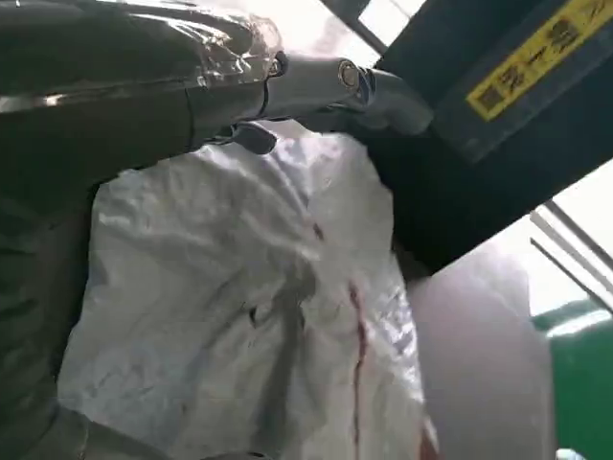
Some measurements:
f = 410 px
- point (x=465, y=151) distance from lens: 11.8in
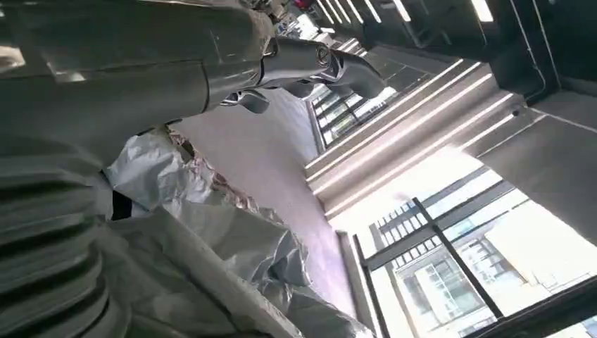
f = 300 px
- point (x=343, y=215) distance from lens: 125.4in
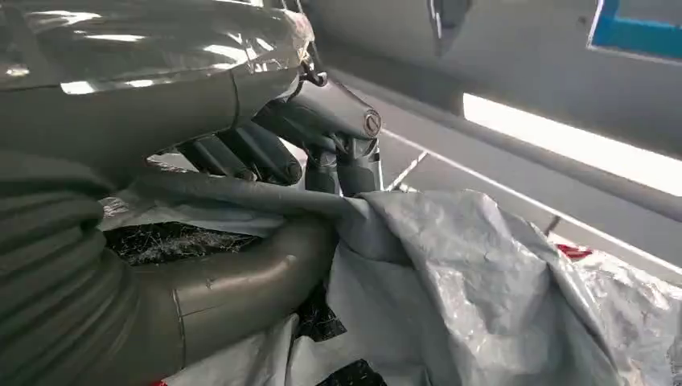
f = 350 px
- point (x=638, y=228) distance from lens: 73.4in
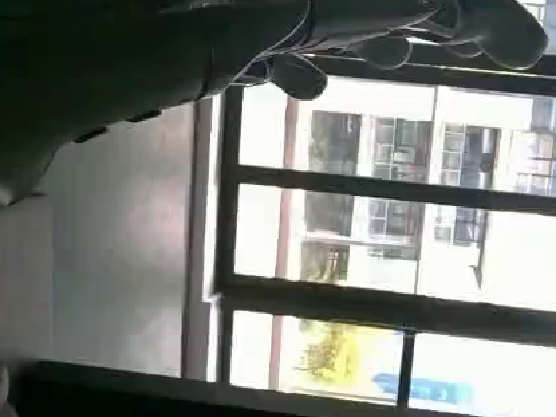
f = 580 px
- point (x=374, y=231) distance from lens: 110.7in
